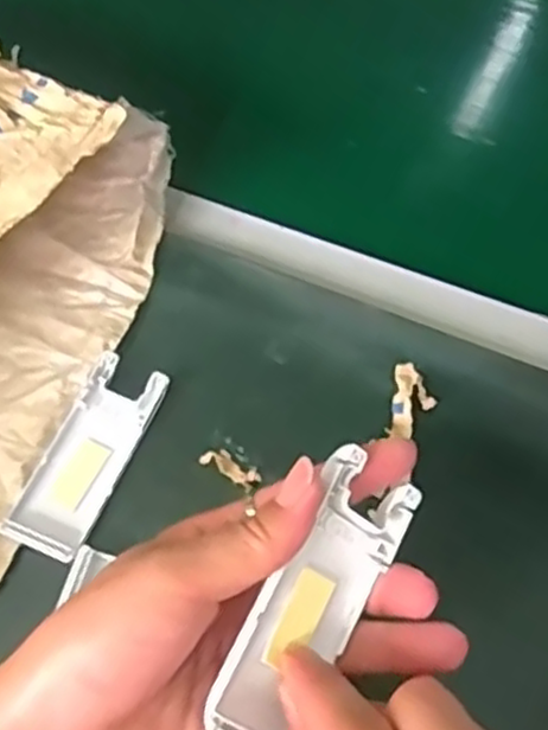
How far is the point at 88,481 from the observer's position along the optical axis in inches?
16.13

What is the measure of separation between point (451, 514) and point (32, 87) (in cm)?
29.7

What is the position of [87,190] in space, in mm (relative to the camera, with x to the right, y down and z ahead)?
(-111, -105, 478)

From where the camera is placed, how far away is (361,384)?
1.410 ft

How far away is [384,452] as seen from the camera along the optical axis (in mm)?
296

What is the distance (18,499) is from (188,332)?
122mm

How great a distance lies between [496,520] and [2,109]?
316 millimetres

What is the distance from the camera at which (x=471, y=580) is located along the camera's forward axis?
1.329 feet

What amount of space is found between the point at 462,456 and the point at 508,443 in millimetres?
26

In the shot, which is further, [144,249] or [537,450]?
[144,249]

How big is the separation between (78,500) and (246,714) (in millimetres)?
165

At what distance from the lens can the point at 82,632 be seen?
26.7 centimetres

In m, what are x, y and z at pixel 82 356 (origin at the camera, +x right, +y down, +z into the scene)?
(-0.104, -0.006, 0.443)

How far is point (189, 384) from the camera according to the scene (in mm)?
436

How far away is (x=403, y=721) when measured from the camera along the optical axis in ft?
0.779

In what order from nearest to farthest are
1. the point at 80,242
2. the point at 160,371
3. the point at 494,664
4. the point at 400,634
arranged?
the point at 400,634, the point at 494,664, the point at 160,371, the point at 80,242

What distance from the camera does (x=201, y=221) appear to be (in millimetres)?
491

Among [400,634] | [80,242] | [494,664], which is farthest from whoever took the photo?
[80,242]

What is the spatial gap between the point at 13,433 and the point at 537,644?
0.280m

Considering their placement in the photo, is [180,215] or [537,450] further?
[180,215]

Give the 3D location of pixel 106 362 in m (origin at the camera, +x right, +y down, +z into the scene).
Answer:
(-0.088, -0.002, 0.431)

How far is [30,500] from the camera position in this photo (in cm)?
40.1

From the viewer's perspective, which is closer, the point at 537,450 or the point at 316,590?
the point at 316,590
